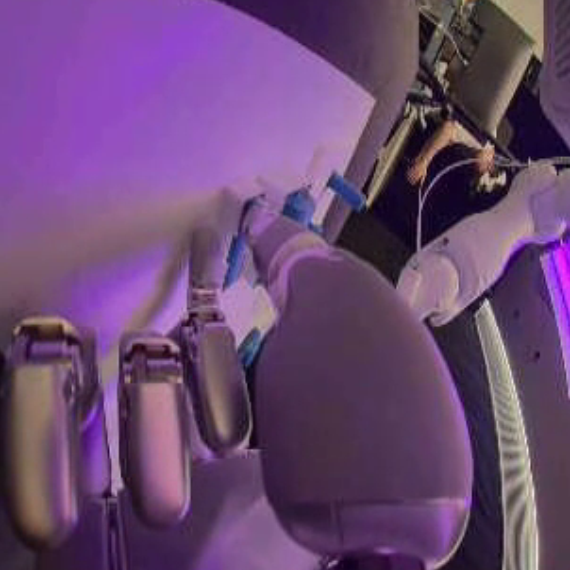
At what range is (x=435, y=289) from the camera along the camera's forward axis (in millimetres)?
377

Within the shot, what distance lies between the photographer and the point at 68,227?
2.22 inches

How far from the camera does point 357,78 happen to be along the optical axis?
199 mm

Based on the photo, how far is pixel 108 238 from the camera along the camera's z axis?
73mm

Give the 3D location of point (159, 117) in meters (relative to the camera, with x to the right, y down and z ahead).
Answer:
(-0.038, -0.043, 0.067)

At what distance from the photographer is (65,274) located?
62mm

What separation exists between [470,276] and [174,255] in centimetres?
44.6

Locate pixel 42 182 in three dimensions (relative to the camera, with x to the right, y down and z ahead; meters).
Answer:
(-0.059, -0.022, 0.043)

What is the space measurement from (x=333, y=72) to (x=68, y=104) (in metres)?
0.161

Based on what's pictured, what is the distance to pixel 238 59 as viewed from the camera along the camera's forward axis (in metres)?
0.081

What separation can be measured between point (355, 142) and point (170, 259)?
28.0cm

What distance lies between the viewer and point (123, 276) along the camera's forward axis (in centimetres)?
8.8

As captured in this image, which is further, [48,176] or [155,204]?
[155,204]

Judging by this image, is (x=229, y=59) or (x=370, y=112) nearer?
(x=229, y=59)

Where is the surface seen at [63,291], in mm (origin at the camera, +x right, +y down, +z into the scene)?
(-73, 1, 64)

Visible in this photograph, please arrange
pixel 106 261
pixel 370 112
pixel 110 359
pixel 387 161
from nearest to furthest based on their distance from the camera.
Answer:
pixel 106 261
pixel 110 359
pixel 370 112
pixel 387 161

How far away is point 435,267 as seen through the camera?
38.3cm

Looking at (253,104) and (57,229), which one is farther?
(253,104)

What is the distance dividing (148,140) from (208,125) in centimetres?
2.7

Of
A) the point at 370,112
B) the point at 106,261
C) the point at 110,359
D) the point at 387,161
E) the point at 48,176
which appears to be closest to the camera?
the point at 48,176

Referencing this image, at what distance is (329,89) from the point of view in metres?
0.160

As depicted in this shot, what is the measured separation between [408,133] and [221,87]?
1.886 m

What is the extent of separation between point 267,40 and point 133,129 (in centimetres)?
6.3
